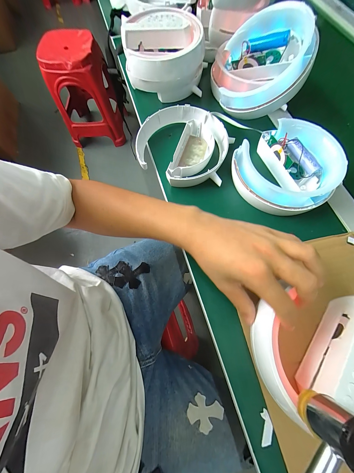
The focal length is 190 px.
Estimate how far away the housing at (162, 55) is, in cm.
35.7
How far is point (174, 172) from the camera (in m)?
0.311
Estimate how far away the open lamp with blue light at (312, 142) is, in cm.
28.6
